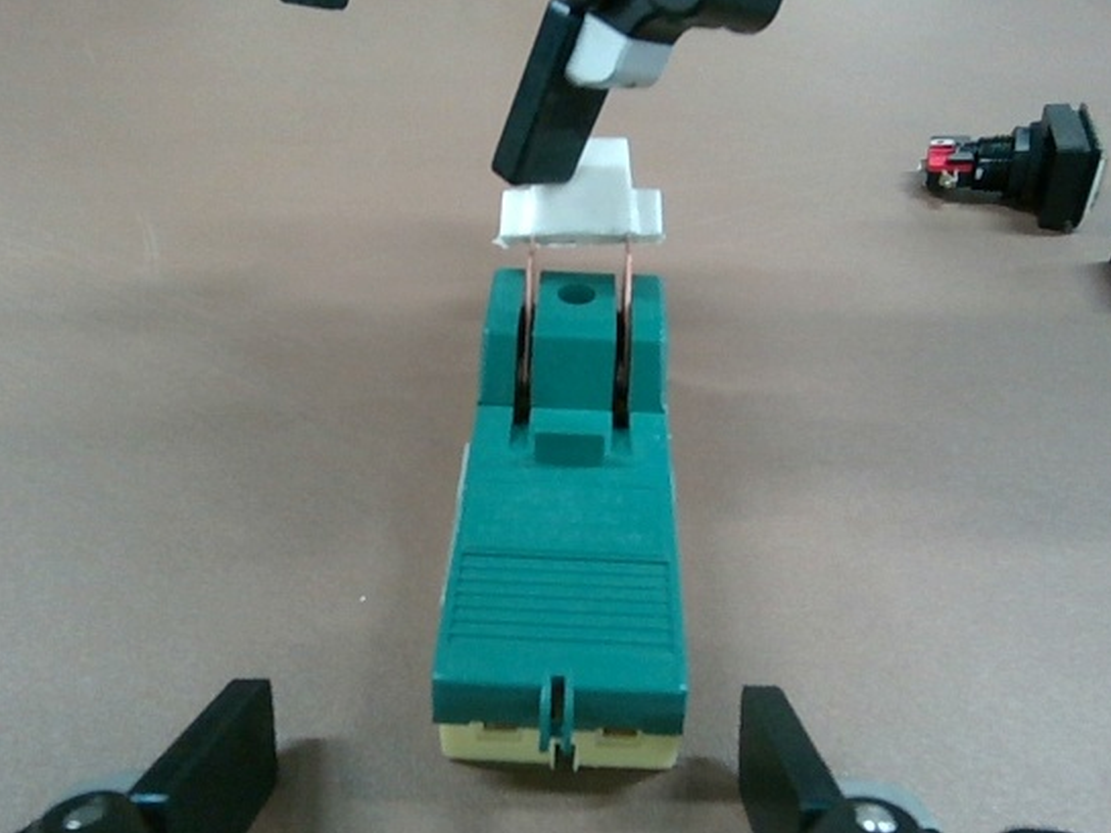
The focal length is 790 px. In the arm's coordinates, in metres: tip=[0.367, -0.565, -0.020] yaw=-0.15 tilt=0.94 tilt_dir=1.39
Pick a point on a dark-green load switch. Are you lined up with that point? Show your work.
Dark-green load switch: pixel (564, 548)
Spot straight below the gripper: (508, 730)
Offset right in the picture ≈ 0.011 m
Offset up in the picture ≈ 0.013 m
Picture right, in the arm's axes = (cos(yaw), sin(yaw)) = (cos(-0.15), sin(-0.15)) = (0.989, -0.149)
Picture up, in the arm's axes = (-sin(yaw), cos(yaw)) = (0.149, 0.989)
Move = offset right · picture right + offset up · picture up = 0.011 · (0.989, -0.149) + 0.013 · (0.149, 0.989) = (0.013, 0.011) m
Goal = tip + move = (0.367, -0.565) + (0.013, 0.011) = (0.380, -0.554) m
Length of the move = √(0.013² + 0.011²) = 0.017 m
Lined up (within 0.02 m)? 0.017 < 0.02, so yes
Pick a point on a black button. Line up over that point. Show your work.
Black button: pixel (1018, 154)
Spot straight below the gripper: (508, 730)
Offset right in the picture ≈ 0.200 m
Offset up in the picture ≈ 0.231 m
Picture right, in the arm's axes = (cos(yaw), sin(yaw)) = (cos(-0.15), sin(-0.15)) = (0.989, -0.149)
Picture up, in the arm's axes = (-sin(yaw), cos(yaw)) = (0.149, 0.989)
Move = offset right · picture right + offset up · picture up = 0.200 · (0.989, -0.149) + 0.231 · (0.149, 0.989) = (0.232, 0.199) m
Goal = tip + move = (0.367, -0.565) + (0.232, 0.199) = (0.599, -0.366) m
Length of the move = √(0.232² + 0.199²) = 0.306 m
Lined up to begin with (within 0.02 m)? 0.306 ≥ 0.02, so no
